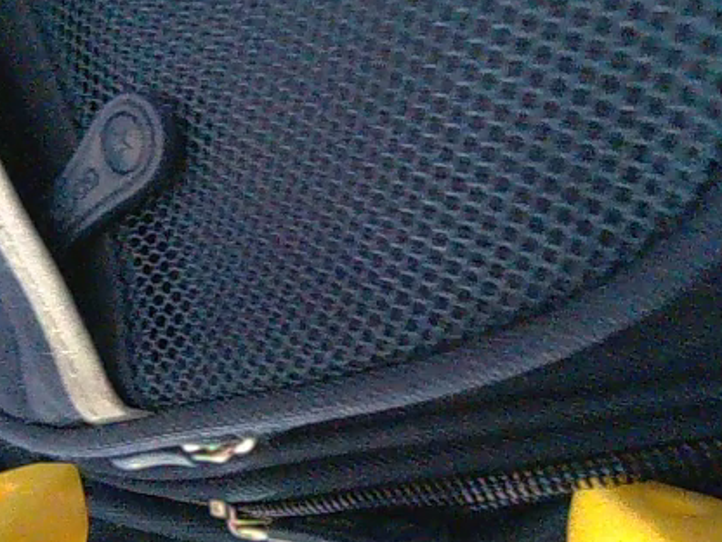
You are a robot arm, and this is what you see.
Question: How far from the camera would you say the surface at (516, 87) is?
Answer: 2.7 inches

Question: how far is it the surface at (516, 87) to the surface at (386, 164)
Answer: 0.6 inches

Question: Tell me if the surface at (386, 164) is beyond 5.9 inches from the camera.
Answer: nope

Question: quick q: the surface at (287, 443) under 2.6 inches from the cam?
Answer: nope

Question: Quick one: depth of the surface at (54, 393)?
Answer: 3.8 inches

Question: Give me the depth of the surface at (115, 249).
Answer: 3.7 inches

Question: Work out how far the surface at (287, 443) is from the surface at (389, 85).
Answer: 1.9 inches

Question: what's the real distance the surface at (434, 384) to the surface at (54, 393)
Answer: 2.2 inches

